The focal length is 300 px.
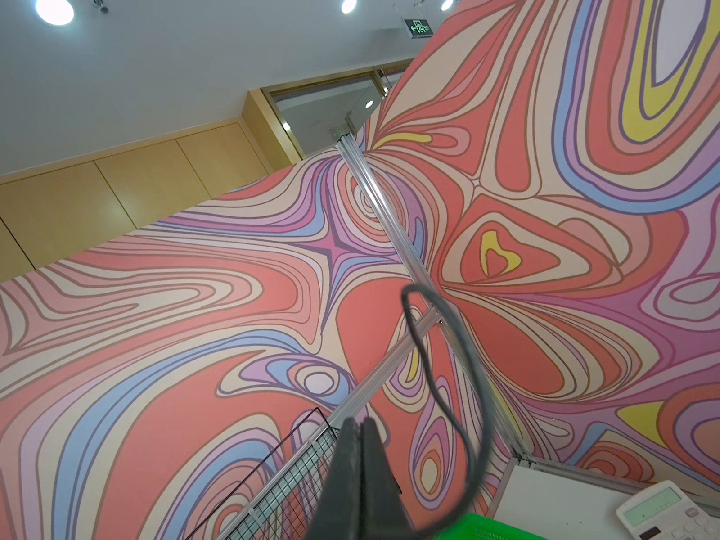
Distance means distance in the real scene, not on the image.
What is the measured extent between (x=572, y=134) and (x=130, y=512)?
86.3cm

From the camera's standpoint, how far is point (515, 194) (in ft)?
1.877

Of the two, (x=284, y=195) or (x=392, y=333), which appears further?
(x=392, y=333)

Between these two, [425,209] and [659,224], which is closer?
[659,224]

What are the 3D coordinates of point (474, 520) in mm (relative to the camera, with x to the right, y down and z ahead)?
(247, 508, 666)

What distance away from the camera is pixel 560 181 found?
1.687 ft

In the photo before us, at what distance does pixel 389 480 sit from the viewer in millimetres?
68

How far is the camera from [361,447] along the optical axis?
8.3cm

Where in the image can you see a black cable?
(450, 365)

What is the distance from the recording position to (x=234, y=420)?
55.1cm

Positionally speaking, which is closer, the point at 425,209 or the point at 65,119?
the point at 425,209

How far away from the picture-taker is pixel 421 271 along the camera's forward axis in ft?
2.682

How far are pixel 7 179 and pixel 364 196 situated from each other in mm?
2088

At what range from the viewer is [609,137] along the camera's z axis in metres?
0.447

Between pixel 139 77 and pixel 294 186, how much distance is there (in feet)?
5.189

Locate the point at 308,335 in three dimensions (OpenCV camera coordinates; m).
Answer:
(-0.114, 0.133, 0.660)

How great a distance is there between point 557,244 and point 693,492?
543 mm

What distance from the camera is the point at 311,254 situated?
0.702 meters
